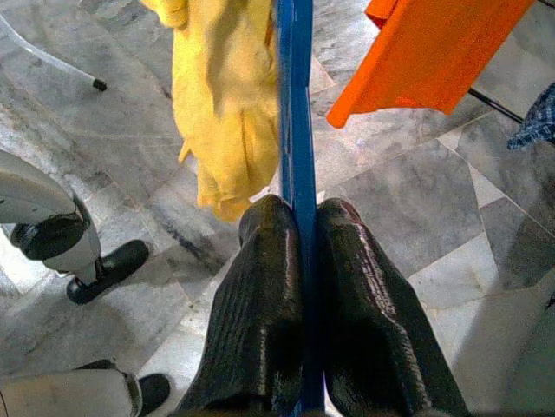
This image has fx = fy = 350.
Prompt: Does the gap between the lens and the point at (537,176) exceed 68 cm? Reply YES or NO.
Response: YES

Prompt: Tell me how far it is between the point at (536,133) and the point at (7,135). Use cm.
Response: ~116.5 cm

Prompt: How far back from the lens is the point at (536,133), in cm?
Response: ~58.8 cm

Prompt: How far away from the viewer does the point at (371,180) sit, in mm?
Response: ~947 mm

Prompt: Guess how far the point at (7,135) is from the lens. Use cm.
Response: ~87.4 cm

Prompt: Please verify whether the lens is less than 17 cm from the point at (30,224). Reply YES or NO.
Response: NO

